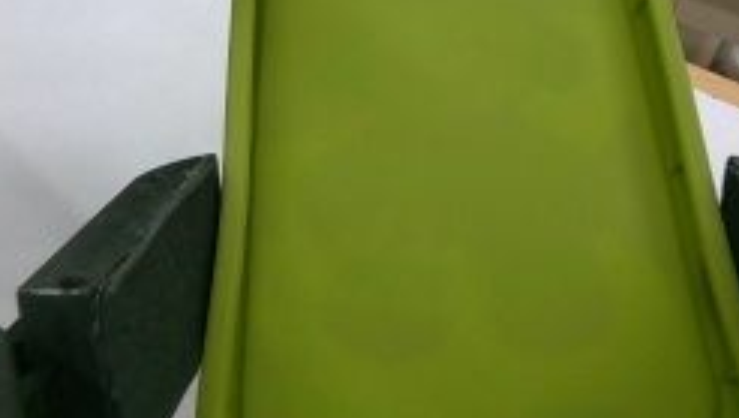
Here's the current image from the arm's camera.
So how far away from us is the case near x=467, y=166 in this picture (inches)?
3.9 in
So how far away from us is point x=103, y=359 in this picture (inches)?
2.5 in
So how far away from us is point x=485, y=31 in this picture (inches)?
4.2 in
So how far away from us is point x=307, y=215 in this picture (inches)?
3.8 in
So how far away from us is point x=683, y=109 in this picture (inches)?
3.7 in
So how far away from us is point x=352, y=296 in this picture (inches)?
3.6 in
